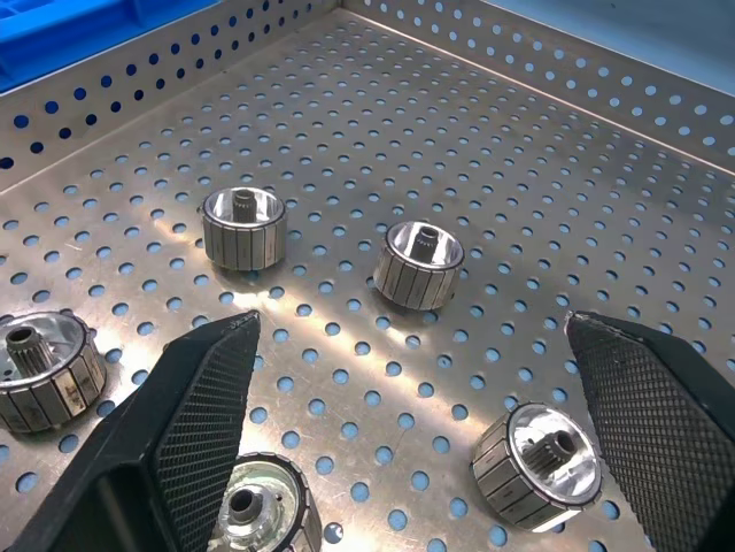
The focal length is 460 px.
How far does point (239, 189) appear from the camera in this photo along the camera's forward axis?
213mm

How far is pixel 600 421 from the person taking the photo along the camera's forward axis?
3.50 inches

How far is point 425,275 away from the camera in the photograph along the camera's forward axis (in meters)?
0.196

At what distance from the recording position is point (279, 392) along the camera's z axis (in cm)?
18.4

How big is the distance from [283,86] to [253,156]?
0.080m

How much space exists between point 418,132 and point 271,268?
151mm

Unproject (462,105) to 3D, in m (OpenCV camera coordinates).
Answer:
(0.078, -0.127, 0.337)

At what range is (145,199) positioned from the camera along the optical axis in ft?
0.788

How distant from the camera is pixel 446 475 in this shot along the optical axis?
17.0 centimetres

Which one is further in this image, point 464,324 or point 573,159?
point 573,159

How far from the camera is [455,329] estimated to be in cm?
21.3

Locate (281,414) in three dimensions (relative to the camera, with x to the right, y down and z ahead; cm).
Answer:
(-3.0, 5.5, 17.8)

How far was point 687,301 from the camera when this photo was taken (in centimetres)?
24.3

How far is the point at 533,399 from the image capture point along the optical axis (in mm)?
195

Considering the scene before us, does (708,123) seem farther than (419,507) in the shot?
Yes

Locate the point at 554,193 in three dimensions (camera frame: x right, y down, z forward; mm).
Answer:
(124, -52, 286)

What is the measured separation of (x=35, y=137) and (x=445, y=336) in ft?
0.755

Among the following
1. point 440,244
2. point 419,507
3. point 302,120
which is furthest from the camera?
point 302,120

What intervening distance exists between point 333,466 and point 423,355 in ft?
0.203

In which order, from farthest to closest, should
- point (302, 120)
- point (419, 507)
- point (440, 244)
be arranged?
1. point (302, 120)
2. point (440, 244)
3. point (419, 507)

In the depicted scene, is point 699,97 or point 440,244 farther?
point 699,97

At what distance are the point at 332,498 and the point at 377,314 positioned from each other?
8.3cm

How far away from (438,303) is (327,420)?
0.073 meters
